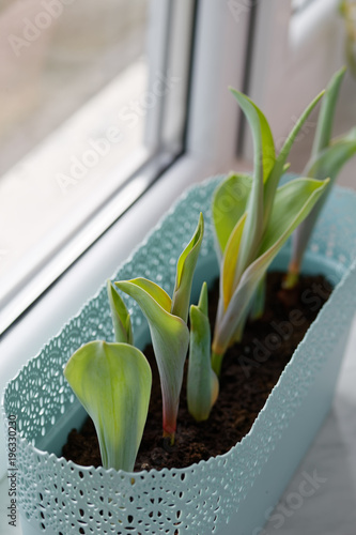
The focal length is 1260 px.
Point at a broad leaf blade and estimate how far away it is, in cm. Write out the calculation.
Pixel: (259, 180)
Opposite edges: (237, 278), (259, 109)
Apparent span = √((259 − 237)² + (278 − 109)²) = 170 px
Physical span ≈ 9.8 cm
Depth = focal length × physical span ÷ apparent span = 1260 × 9.8 ÷ 170 = 72.6 cm
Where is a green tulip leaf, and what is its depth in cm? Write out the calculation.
Pixel: (321, 168)
Opposite edges: (293, 286), (344, 67)
Apparent span = √((344 − 293)² + (286 − 67)²) = 225 px
Physical span ≈ 14.5 cm
Depth = focal length × physical span ÷ apparent span = 1260 × 14.5 ÷ 225 = 81.2 cm
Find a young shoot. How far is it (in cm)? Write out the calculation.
Pixel: (254, 225)
Opposite edges: (218, 372), (316, 96)
Apparent span = √((316 − 218)² + (372 − 96)²) = 293 px
Physical span ≈ 17.5 cm
Depth = focal length × physical span ÷ apparent span = 1260 × 17.5 ÷ 293 = 75.3 cm
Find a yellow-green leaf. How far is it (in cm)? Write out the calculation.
Pixel: (112, 397)
Opposite edges: (101, 341), (128, 471)
Apparent span = √((128 − 101)² + (471 − 341)²) = 133 px
Physical span ≈ 6.8 cm
Depth = focal length × physical span ÷ apparent span = 1260 × 6.8 ÷ 133 = 64.4 cm
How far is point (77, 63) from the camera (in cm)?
92.9
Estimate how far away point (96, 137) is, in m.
0.97
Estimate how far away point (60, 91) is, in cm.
92.4
